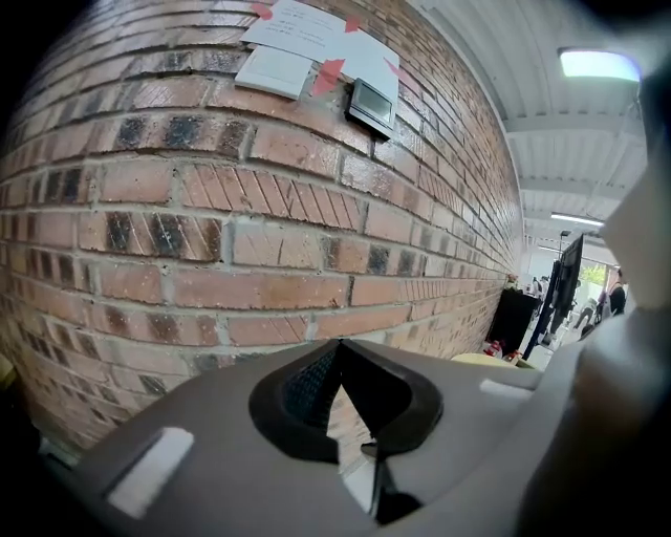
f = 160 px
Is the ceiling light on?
Yes

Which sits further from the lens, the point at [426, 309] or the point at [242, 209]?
That's the point at [426, 309].

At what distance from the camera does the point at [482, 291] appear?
It's about 0.718 meters away.

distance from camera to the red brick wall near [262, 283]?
It's roughly 0.188 meters from the lens.

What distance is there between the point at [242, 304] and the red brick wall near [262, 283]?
I'd say 0.038 meters.

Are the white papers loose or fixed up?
The white papers are fixed to the wall.

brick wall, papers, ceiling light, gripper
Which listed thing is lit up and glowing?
Light

